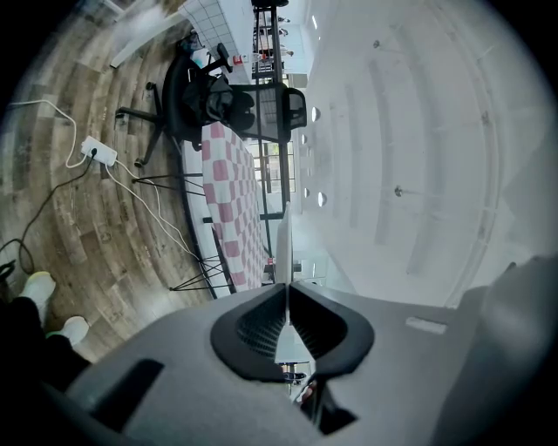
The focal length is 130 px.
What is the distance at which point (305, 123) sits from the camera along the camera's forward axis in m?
0.938

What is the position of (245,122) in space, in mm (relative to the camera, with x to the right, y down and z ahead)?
(-288, -797, 884)

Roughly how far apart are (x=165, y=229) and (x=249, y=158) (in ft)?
3.180

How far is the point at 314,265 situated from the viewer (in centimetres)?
469.8

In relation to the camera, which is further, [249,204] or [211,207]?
[249,204]

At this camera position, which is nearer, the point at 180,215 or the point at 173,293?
the point at 173,293

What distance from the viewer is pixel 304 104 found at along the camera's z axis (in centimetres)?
88.9

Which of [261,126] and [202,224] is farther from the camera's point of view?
[202,224]

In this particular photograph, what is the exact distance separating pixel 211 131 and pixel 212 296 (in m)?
1.958

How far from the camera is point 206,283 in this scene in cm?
151.3

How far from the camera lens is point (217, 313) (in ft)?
0.204

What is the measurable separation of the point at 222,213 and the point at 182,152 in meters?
1.025

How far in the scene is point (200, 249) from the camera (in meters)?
1.369

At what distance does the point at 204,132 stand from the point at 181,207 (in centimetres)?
103.0

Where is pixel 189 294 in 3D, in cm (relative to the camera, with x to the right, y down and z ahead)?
(-102.0, 80.8, 118.0)

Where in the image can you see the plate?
(284, 249)

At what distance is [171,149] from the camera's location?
0.949m

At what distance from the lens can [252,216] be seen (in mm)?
1008
